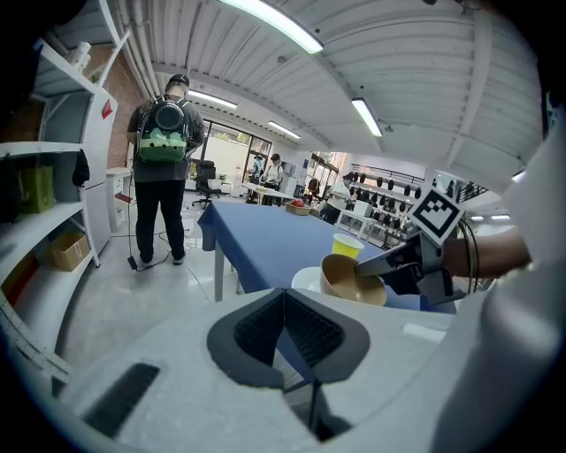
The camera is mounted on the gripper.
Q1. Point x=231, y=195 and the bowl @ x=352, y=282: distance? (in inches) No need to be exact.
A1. Approx. 199 inches.

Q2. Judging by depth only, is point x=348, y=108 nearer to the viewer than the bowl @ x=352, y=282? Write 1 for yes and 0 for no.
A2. 0

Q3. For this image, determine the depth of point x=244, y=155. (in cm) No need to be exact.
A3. Approx. 482 centimeters.

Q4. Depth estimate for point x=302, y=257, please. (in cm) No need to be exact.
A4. Approx. 33 centimeters.

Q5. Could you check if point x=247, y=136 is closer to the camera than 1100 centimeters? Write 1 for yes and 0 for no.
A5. 1

